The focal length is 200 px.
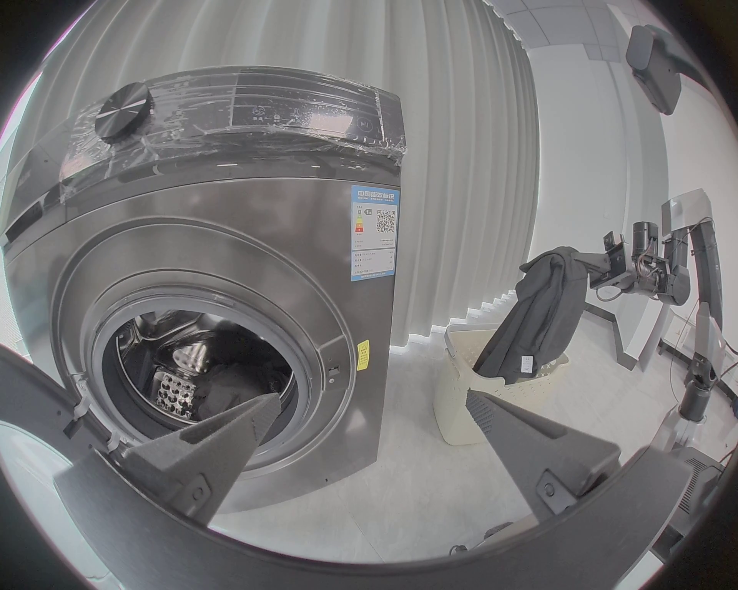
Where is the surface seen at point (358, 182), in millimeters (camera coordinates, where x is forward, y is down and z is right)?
(195, -120, -11)

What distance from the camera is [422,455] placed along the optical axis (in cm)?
52.1

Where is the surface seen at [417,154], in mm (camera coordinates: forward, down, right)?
(684, -558, 194)

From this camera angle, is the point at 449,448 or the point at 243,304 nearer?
the point at 243,304

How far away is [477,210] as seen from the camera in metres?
1.024

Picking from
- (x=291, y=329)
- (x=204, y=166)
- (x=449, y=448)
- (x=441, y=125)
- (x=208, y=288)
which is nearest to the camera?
(x=204, y=166)

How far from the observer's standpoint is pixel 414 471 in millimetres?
473

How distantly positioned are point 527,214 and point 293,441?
222.4cm

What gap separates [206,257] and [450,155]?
100.0cm

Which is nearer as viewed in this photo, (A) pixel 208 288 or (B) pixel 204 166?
(B) pixel 204 166

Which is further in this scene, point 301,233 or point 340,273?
point 340,273

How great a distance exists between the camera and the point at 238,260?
17.0 cm

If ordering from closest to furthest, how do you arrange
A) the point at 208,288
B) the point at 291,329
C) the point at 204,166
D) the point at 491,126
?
the point at 204,166 → the point at 208,288 → the point at 291,329 → the point at 491,126

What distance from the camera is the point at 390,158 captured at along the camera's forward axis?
0.645 feet

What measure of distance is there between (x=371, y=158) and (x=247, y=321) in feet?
0.716

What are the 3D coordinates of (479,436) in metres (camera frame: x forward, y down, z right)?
(0.514, 0.464, 0.361)

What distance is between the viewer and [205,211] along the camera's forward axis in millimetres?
135

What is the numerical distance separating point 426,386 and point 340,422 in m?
0.590

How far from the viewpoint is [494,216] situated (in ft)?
3.746

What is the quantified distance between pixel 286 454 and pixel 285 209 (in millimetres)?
423

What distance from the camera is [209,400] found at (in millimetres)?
280

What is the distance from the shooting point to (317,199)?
182mm

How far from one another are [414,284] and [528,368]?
23.75 inches
